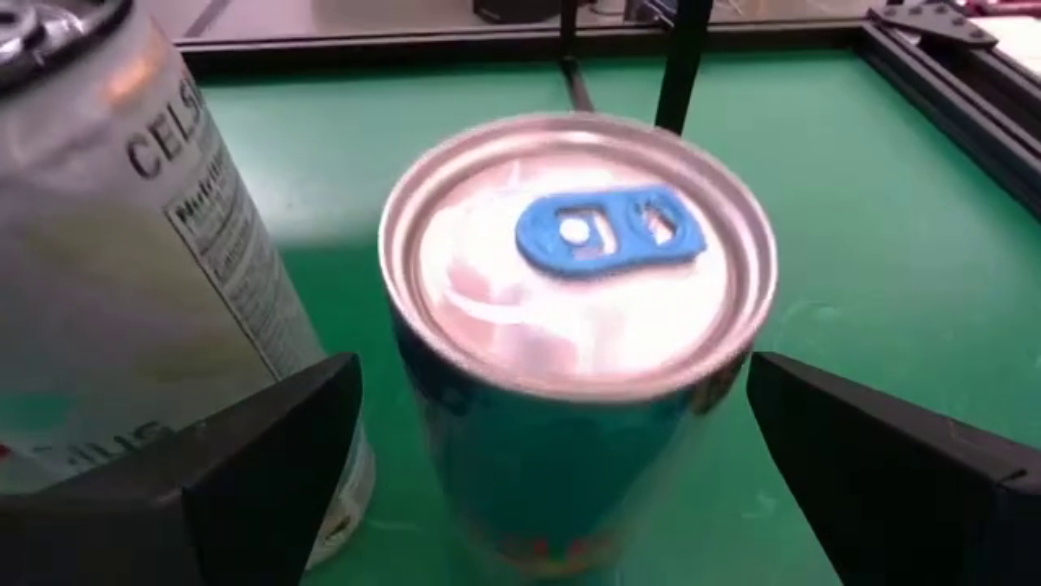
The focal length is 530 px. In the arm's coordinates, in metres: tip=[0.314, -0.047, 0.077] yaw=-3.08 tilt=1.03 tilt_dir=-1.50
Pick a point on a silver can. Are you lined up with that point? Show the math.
Silver can: pixel (132, 244)
Where the gripper would land if lowered straight down: (550, 506)
Error right in the image: about -0.066 m
Error up in the image: about 0.000 m
Image right, in the arm's axes = (cos(yaw), sin(yaw)) = (cos(-3.08), sin(-3.08)) = (-0.998, -0.062)
Image up, in the arm's axes = (-sin(yaw), cos(yaw)) = (0.062, -0.998)
Move = error right * image right + error up * image up = -0.066 * (-0.998, -0.062) + 0.000 * (0.062, -0.998) = (0.066, 0.004) m
Target = tip + move = (0.314, -0.047) + (0.066, 0.004) = (0.380, -0.043) m
Distance to move = sqrt(0.066^2 + 0.004^2) = 0.066 m
Lined up (within 0.02 m)? 0.066 >= 0.02, so no
